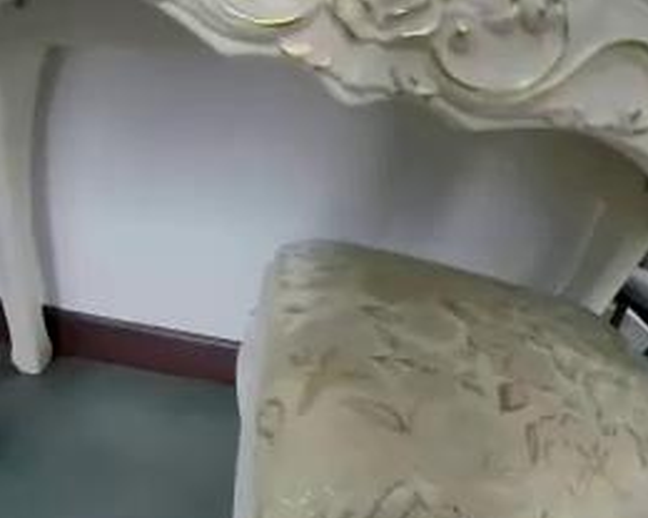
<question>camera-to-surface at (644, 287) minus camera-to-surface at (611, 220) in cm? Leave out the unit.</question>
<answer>14</answer>
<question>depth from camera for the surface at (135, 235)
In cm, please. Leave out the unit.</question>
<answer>60</answer>
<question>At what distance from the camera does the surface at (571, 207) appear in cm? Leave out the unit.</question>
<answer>55</answer>
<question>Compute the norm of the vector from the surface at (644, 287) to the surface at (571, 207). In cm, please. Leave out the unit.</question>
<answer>32</answer>
